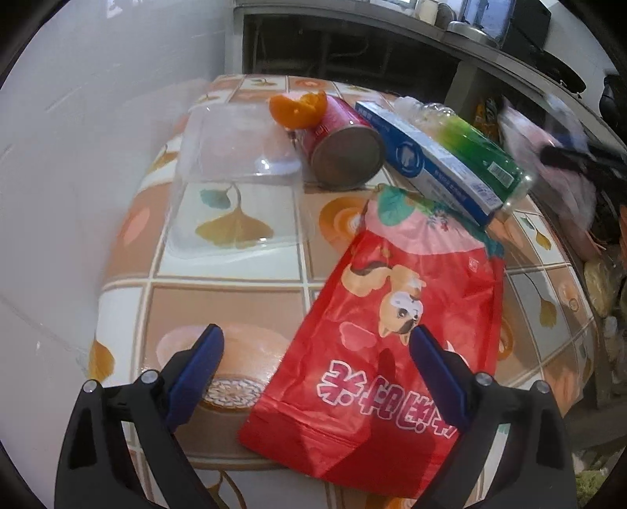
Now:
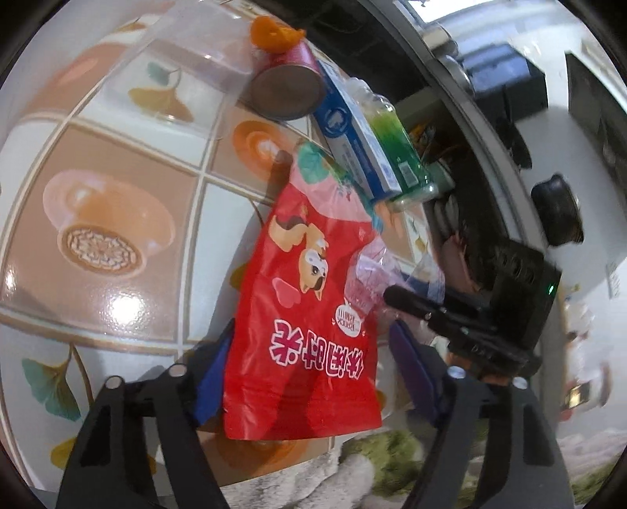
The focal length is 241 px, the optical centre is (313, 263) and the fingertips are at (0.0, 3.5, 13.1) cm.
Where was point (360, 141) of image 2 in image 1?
[441, 169]
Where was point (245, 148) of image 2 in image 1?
[337, 236]
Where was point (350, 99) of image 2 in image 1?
[409, 127]
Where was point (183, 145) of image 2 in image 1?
[275, 263]
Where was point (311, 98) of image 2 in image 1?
[373, 153]
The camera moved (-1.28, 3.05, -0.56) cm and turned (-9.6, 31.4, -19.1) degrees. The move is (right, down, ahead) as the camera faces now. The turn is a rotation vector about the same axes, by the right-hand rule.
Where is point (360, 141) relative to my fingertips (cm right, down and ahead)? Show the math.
Same point in image 1: (441, 169)
Lens distortion: too large to triangulate
Depth by eye ≈ 22.3 cm
Right of the camera ≈ 4.9 cm
Down from the camera ≈ -12.6 cm
Offset = (right, down, depth) − fingertips = (4.9, -12.6, 22.3) − (0.0, 3.5, 13.1) = (4.9, -16.1, 9.2) cm
If I closed now, would that point be between the fingertips? no
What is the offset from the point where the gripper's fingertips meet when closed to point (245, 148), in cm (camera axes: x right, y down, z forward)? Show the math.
Same point in image 1: (337, 236)
Lens distortion: too large to triangulate
Depth by eye ≈ 16.3 cm
Right of the camera ≈ -5.1 cm
Down from the camera ≈ -8.6 cm
Offset = (right, down, depth) − fingertips = (-5.1, -8.6, 16.3) − (0.0, 3.5, 13.1) = (-5.1, -12.1, 3.2) cm
If I closed now, would that point be between the fingertips? no
